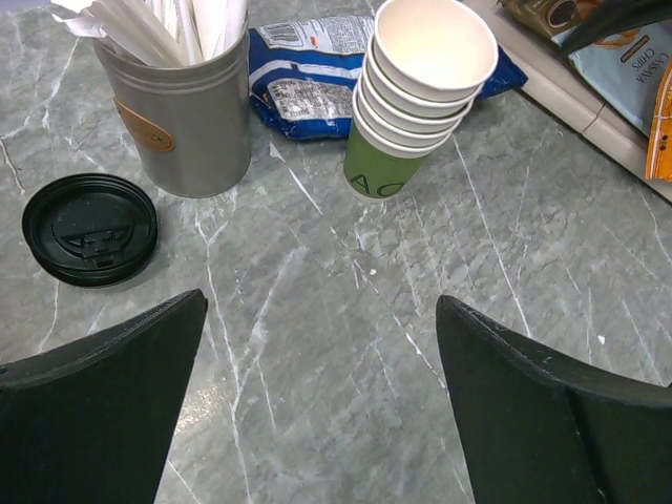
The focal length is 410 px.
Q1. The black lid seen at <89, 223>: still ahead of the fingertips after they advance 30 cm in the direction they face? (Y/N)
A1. N.

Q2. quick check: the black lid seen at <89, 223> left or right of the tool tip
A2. Left.

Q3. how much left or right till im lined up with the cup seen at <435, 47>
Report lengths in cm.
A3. Right by 7.8 cm.

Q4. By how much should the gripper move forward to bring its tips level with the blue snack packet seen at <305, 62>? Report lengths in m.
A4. 0.345 m.

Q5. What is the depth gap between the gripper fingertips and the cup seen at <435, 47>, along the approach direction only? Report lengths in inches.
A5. 9.1 in.

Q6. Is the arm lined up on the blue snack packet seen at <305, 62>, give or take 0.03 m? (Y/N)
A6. N.

